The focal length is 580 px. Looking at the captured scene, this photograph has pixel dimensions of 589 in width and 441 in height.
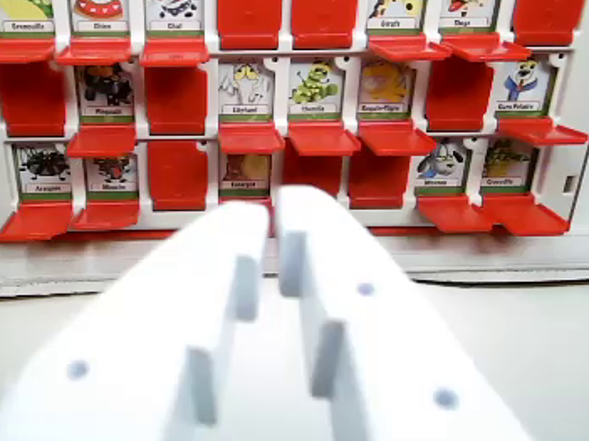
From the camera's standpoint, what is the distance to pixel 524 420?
300mm

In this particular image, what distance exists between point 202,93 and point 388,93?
0.284 feet

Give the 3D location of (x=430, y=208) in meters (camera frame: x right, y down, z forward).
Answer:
(0.063, -0.006, 0.290)

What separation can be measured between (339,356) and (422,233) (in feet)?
0.781

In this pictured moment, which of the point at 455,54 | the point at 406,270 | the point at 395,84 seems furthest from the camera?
the point at 406,270

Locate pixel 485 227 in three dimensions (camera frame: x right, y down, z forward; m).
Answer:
(0.084, 0.002, 0.278)

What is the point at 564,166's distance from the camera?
29.9 centimetres

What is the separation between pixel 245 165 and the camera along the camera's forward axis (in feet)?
0.906

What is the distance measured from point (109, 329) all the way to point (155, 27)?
0.195 meters

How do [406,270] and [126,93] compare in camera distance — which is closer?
[126,93]

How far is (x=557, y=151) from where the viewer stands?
0.295 metres

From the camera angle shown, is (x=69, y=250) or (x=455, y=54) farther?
(x=69, y=250)

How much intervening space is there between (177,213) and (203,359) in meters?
0.213

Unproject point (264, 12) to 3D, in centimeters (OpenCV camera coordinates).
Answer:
(-1.2, -8.6, 23.4)

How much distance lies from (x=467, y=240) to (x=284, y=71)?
5.20 inches

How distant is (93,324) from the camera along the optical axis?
0.231ft

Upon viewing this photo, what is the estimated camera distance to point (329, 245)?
0.091 metres

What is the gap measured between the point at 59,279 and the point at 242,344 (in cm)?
9.6

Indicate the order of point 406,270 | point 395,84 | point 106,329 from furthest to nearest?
point 406,270 > point 395,84 > point 106,329

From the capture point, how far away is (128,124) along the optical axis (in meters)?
0.253

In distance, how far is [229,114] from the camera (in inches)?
10.37

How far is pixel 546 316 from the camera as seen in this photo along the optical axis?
323 mm

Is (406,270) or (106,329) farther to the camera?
(406,270)
